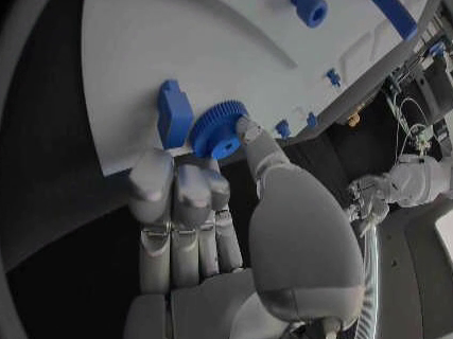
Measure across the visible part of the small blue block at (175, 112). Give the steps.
True span: about 3.1 cm
Edges: (175, 81), (175, 147)
Span in the image = 147 - 81 = 66 px
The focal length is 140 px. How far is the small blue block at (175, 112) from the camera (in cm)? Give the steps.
Depth = focal length * true span / span in the image = 140 * 3.1 / 66 = 6.6 cm
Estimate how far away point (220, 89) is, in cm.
9.5
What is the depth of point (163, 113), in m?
0.065
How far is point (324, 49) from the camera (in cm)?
10.3
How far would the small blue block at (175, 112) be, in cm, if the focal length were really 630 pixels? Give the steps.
Depth = focal length * true span / span in the image = 630 * 3.1 / 66 = 29.6 cm
